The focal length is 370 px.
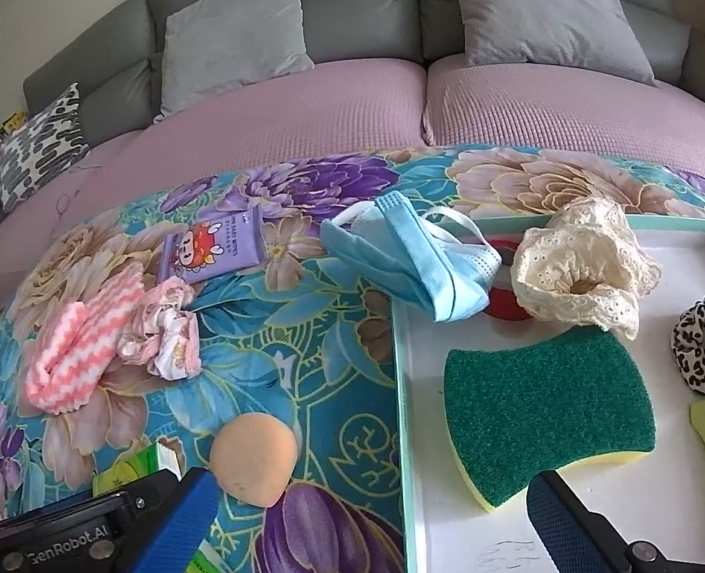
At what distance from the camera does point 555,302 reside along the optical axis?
16.0 cm

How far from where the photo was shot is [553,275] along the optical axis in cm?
18.5

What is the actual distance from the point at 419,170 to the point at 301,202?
112 millimetres

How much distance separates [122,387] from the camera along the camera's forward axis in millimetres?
239

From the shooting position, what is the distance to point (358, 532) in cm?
14.9

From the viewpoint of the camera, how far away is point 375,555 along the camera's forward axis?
0.456 ft

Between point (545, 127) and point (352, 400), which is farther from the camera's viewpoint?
point (545, 127)

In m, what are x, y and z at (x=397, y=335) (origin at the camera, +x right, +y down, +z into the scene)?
(0.023, 0.024, 0.185)

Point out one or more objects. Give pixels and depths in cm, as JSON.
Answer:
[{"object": "mask", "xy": [417, 256], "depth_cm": 16.8}, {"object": "sponge", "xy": [550, 413], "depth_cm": 13.6}]

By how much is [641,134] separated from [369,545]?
0.556 meters

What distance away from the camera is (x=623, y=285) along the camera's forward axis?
16.8 centimetres

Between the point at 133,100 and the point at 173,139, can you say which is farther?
the point at 133,100

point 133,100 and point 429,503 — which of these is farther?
point 133,100

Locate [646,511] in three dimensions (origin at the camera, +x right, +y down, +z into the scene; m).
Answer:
(0.145, 0.101, 0.113)

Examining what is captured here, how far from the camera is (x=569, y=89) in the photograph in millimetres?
460

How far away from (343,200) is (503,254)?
0.500 feet

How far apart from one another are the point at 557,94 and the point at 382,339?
49.8 cm

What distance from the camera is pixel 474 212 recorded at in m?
0.281
